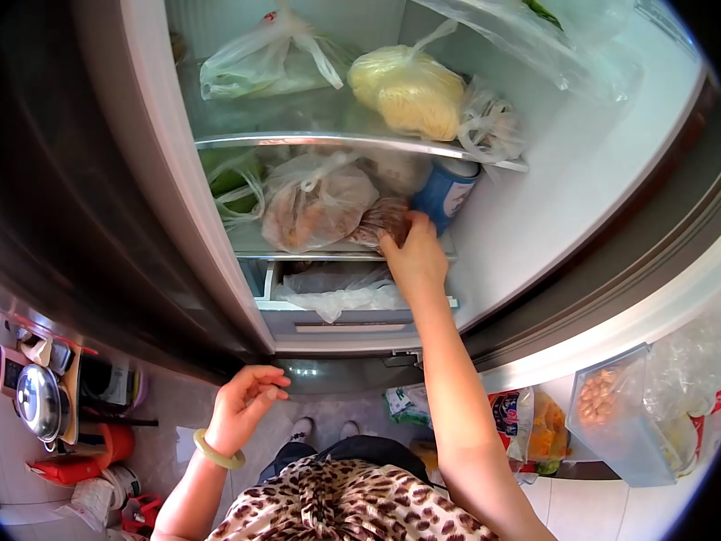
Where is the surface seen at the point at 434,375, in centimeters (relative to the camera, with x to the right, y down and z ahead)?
(9.9, 13.6, 33.6)

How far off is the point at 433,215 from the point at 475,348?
9.15 inches

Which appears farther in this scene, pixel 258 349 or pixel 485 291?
pixel 258 349

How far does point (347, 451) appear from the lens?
0.440 m

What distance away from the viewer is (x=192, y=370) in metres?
0.262

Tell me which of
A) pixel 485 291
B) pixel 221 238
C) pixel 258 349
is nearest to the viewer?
pixel 221 238

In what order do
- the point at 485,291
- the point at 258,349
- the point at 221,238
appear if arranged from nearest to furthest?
the point at 221,238
the point at 485,291
the point at 258,349

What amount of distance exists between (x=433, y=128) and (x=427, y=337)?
24.8 cm

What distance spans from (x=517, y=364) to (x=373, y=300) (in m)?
0.242

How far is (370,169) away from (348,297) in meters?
0.248

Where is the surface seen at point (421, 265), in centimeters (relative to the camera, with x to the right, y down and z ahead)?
(8.2, -0.7, 36.3)

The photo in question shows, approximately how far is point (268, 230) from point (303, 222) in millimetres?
55

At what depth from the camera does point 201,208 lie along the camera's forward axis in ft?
0.509

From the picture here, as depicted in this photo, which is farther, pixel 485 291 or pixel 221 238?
pixel 485 291

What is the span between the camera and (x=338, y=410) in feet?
4.110

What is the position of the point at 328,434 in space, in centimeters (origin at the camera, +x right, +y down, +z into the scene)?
(-14.7, 83.9, 123.3)

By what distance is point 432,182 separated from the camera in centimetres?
39.5

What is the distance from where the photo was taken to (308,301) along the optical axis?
1.295 ft

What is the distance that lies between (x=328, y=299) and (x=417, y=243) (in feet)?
0.488

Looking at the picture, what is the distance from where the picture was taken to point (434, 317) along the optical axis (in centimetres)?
33.9

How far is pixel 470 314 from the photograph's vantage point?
446 millimetres

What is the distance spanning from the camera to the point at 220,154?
0.388 m
